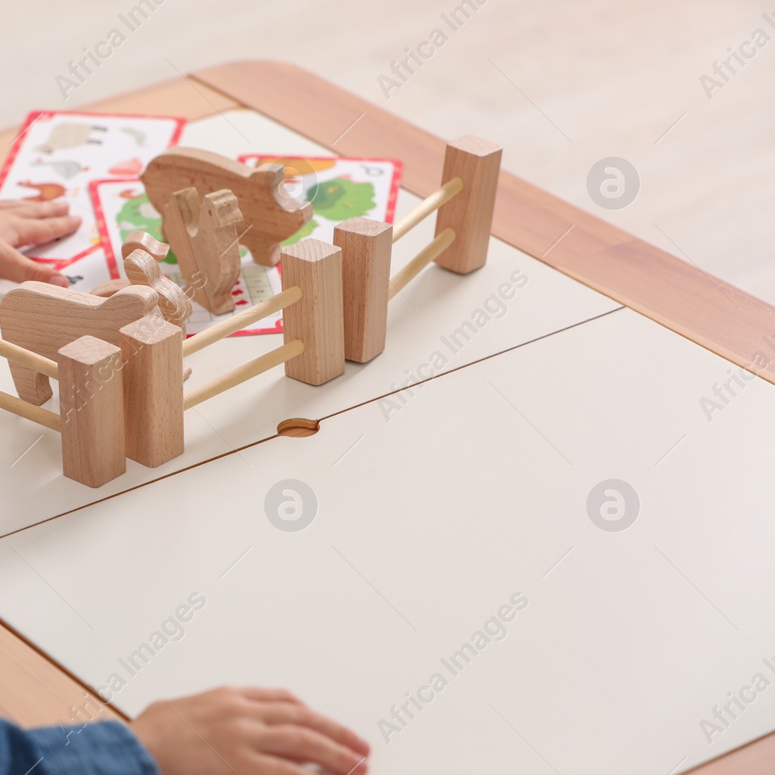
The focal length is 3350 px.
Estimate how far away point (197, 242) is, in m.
1.877
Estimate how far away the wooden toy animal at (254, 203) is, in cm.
190.7
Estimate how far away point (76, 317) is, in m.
1.790
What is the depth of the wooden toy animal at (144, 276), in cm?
181.8
